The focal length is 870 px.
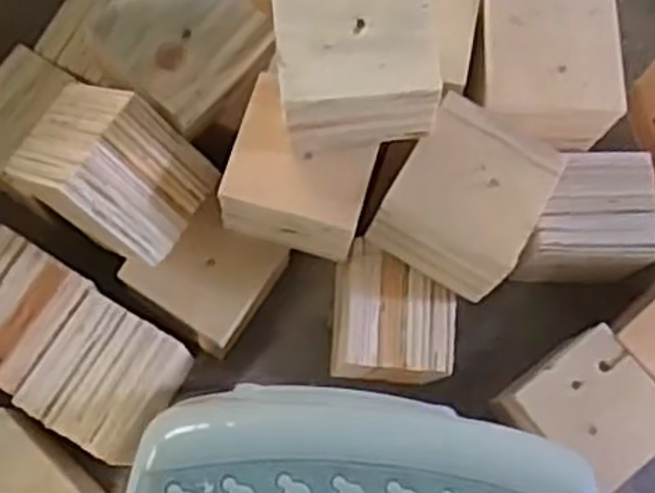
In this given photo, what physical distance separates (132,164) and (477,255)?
0.236 metres

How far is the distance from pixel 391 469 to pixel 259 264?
0.290 metres

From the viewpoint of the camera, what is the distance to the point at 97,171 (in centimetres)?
56.6

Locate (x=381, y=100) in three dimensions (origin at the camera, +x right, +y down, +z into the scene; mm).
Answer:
(31, -85, 504)

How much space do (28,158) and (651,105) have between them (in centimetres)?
49.2

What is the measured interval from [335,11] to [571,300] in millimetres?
345

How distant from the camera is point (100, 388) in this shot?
1.972ft

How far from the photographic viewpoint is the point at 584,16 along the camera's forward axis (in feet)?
1.969

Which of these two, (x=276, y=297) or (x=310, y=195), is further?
(x=276, y=297)

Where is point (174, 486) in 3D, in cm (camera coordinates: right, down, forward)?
(-6.6, 10.4, 37.7)

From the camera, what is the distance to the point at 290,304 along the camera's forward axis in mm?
713

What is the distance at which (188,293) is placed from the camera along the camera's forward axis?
24.92 inches

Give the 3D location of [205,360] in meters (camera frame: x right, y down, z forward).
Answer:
(-0.098, 0.091, 0.693)

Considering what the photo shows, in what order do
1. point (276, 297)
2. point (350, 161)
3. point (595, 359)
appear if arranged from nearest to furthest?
point (350, 161) → point (595, 359) → point (276, 297)

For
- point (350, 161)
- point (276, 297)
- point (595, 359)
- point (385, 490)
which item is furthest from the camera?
point (276, 297)

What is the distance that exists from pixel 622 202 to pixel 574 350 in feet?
0.378

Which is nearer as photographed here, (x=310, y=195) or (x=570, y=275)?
(x=310, y=195)

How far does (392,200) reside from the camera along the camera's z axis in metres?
0.567

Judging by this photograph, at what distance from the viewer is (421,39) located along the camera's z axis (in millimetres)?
510

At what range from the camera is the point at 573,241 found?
0.648 meters

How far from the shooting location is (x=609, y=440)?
0.621 m

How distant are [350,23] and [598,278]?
0.969ft
